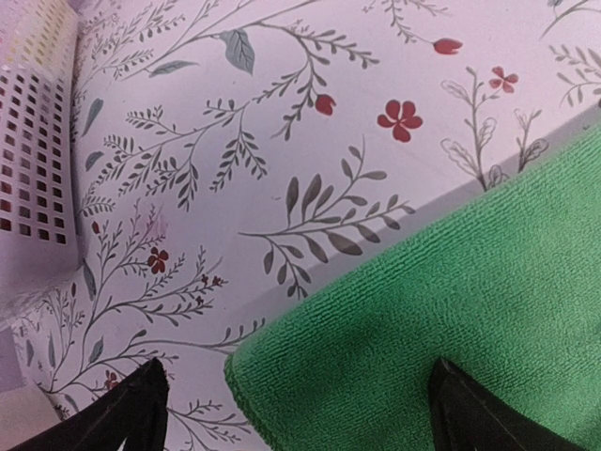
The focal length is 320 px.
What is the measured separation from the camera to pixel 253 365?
10.1cm

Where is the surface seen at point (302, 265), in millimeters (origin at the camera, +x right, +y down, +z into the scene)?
(2, 17, 120)

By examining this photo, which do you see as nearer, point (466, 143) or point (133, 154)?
point (466, 143)

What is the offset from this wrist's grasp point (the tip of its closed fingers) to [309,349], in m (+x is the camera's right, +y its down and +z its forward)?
(0.003, -0.010, 0.004)

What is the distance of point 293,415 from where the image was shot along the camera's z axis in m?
0.100

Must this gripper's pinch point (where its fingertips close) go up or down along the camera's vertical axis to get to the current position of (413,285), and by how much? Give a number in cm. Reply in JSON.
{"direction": "up", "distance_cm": 3.2}

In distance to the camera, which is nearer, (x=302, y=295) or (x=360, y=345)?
(x=360, y=345)

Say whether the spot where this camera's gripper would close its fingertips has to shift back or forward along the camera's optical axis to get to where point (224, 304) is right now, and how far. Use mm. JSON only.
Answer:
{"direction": "forward", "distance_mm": 37}

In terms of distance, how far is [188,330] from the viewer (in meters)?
0.137

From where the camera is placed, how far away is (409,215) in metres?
0.107

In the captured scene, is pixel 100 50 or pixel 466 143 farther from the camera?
pixel 100 50

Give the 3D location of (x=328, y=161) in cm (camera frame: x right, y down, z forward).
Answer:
(1.2, -2.3, 12.1)

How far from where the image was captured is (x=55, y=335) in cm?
18.8

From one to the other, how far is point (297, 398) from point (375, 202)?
0.245ft

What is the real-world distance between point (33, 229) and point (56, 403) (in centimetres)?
16.9

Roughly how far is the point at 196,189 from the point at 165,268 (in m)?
0.041

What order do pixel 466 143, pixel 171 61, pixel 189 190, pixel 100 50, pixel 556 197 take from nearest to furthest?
1. pixel 556 197
2. pixel 466 143
3. pixel 189 190
4. pixel 171 61
5. pixel 100 50

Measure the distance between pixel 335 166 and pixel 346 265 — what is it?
0.037 m

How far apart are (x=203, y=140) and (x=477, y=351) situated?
0.470ft

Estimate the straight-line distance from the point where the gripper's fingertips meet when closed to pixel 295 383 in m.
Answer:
0.006

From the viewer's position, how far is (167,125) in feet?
0.516

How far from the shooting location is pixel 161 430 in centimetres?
8.4

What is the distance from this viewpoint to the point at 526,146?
92 millimetres

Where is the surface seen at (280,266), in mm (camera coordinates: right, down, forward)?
(-7, 17, 123)

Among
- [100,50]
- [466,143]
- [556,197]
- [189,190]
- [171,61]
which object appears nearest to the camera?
[556,197]

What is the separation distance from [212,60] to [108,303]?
149mm

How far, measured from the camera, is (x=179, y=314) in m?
0.140
